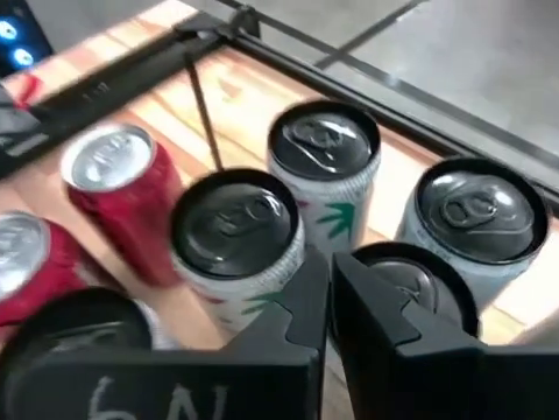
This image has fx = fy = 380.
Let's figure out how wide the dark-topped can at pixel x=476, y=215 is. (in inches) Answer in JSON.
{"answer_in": 2.1}
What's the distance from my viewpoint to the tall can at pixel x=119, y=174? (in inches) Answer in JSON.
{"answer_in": 8.4}
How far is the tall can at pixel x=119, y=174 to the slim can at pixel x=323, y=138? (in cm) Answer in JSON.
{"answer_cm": 11.8}
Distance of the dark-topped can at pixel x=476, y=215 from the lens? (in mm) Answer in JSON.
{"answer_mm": 153}
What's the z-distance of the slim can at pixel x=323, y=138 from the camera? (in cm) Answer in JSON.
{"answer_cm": 18.1}
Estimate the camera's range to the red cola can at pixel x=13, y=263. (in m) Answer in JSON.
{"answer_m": 0.182}
